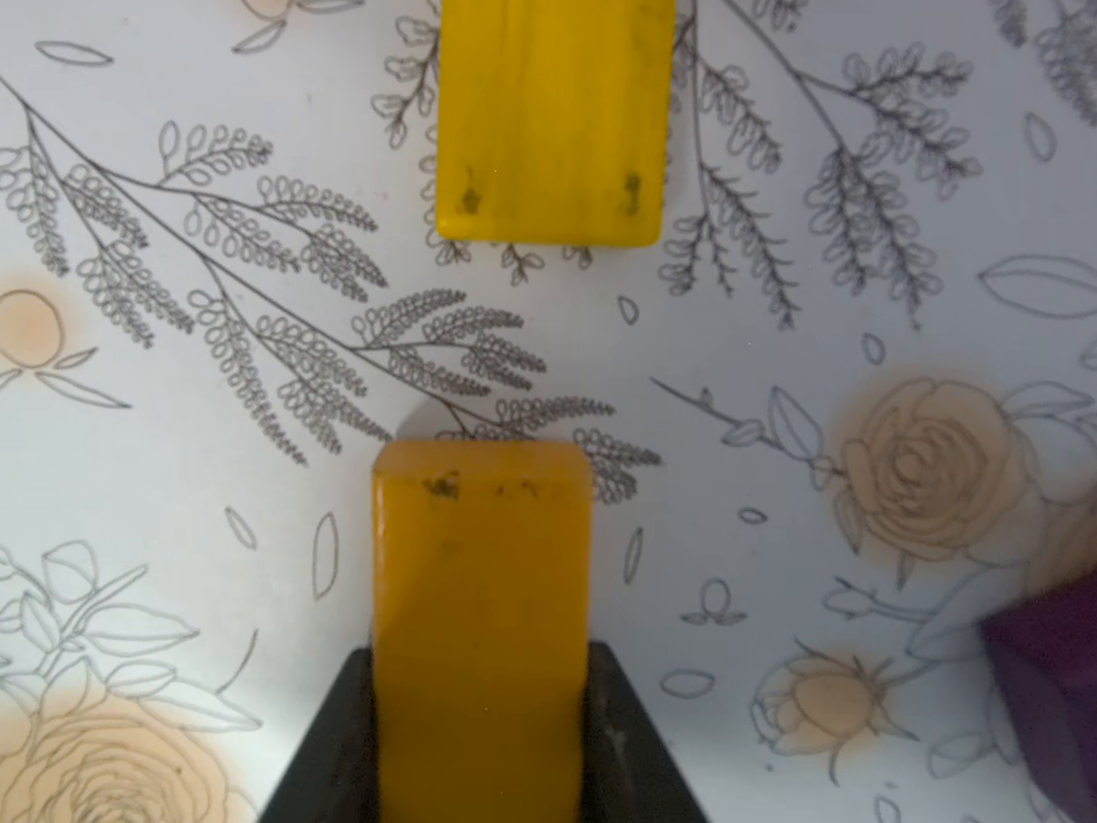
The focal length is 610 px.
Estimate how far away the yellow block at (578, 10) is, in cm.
7.6
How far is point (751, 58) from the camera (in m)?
0.092
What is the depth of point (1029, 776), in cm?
10.1
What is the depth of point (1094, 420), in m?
0.096
